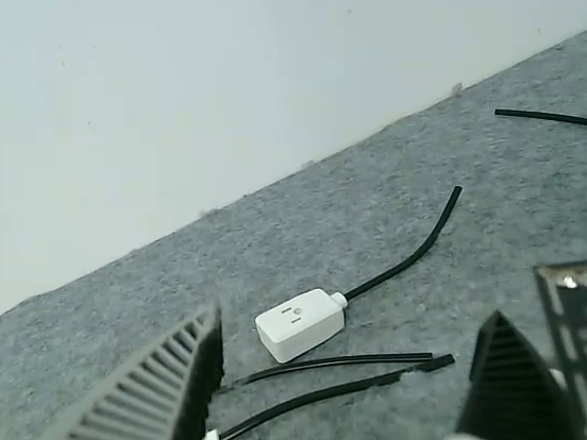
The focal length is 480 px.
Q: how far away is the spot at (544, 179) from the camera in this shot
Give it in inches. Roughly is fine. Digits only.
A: 15
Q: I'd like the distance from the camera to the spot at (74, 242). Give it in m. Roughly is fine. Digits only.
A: 0.45
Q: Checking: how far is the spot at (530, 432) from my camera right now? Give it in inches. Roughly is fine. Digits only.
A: 3
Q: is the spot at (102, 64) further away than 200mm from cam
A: yep
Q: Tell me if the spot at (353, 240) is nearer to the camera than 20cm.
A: nope
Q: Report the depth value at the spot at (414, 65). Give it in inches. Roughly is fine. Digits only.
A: 21
